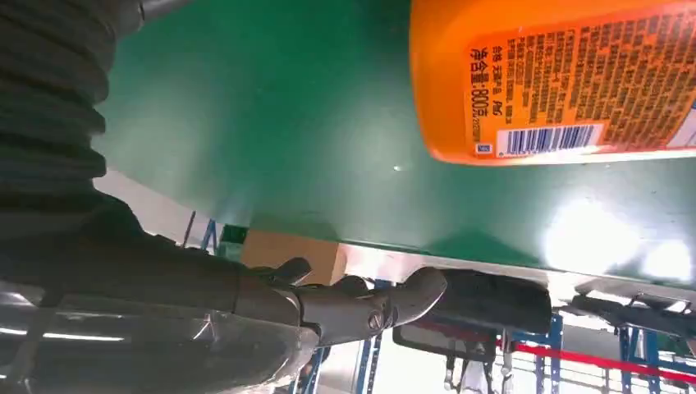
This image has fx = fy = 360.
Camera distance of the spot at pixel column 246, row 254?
About 2.4 ft.
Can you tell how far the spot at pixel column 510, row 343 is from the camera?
About 7.2 ft.
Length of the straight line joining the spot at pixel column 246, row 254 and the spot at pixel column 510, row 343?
About 6.8 ft.
